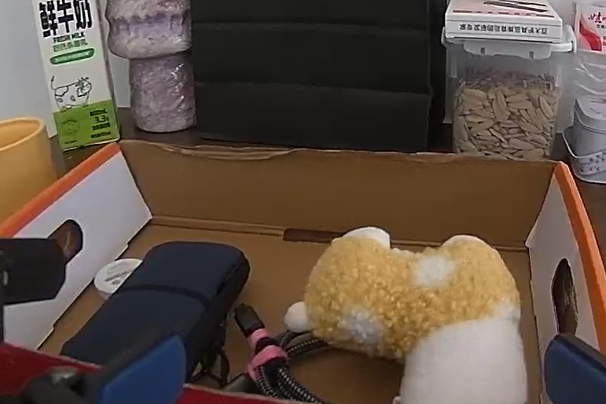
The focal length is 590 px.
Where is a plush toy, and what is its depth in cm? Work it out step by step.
Pixel: (442, 309)
Opposite edges: (287, 312), (518, 330)
Apparent size = sqrt((518 - 287)**2 + (330 - 312)**2) = 232 px
Actual size ~ 10.8 cm
Depth = focal length * actual size / apparent size = 590 * 10.8 / 232 = 27.5 cm
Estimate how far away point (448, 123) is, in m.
0.592
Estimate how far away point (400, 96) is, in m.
0.545
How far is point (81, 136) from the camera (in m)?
0.605
